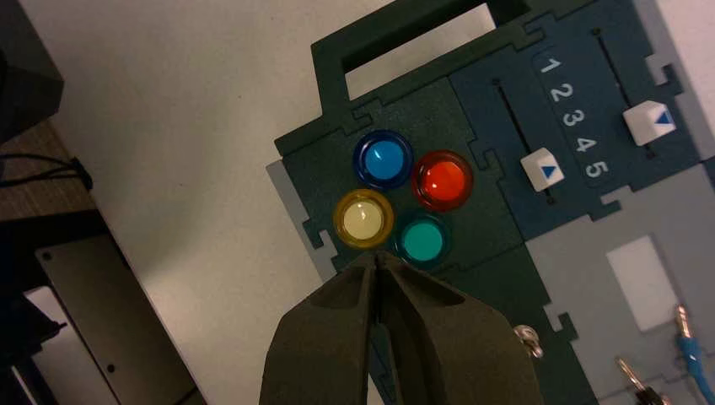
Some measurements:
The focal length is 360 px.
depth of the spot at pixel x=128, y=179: 29.2 cm
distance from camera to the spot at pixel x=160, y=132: 28.6 cm
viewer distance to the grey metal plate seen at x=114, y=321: 43.2 cm
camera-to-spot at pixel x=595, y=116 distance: 18.6 cm
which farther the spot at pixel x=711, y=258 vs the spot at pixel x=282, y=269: the spot at pixel x=282, y=269
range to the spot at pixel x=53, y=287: 39.3 cm
